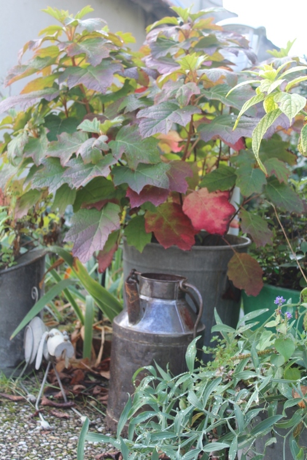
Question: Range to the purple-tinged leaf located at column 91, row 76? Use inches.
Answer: roughly 77 in

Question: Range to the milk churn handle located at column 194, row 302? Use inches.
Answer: roughly 75 in

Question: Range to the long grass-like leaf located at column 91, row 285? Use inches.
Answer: roughly 85 in

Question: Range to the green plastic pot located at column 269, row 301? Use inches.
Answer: roughly 80 in

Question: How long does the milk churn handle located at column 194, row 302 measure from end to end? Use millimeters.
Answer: roughly 142 mm

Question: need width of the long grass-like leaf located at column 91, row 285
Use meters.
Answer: roughly 0.04 m

